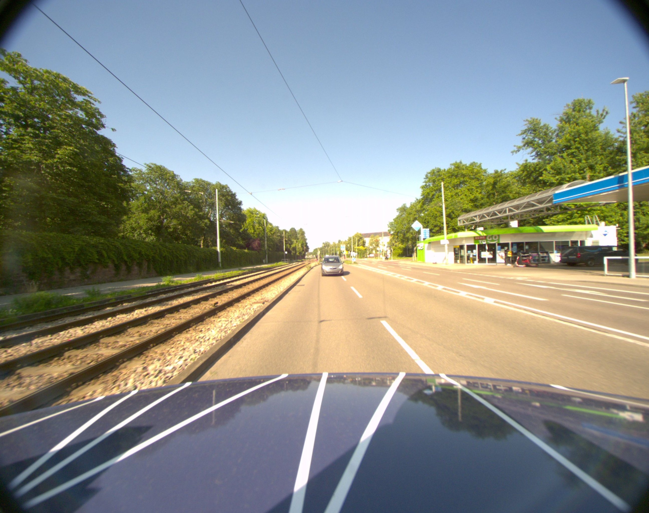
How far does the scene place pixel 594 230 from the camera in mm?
24004

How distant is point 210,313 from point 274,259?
55577mm

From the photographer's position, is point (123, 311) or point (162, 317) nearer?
point (162, 317)

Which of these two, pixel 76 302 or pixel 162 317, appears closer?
pixel 162 317

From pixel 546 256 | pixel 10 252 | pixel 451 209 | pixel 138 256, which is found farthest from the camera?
pixel 451 209

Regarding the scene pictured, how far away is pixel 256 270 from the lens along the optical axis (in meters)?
28.6

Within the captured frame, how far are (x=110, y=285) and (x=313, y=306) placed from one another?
14846 millimetres

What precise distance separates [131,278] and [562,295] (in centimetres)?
2435

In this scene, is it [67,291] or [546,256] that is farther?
[546,256]

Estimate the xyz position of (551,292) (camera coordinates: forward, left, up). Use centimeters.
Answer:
(901, -893, -133)

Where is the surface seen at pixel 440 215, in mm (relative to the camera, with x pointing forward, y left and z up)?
(52483, -26471, 9993)

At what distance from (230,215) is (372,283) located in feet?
127

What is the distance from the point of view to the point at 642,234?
2618cm

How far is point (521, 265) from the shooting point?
2219 centimetres

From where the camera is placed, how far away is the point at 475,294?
8.77 m

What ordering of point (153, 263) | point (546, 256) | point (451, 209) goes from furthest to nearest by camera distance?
point (451, 209), point (546, 256), point (153, 263)

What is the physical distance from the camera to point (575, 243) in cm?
2494

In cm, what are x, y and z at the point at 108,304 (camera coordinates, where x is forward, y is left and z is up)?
(899, 858, -178)

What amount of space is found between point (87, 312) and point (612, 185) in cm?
2493

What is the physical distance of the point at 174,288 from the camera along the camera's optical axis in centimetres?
1296

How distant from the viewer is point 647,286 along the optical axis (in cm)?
963

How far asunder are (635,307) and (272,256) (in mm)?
58698

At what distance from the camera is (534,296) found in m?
8.24
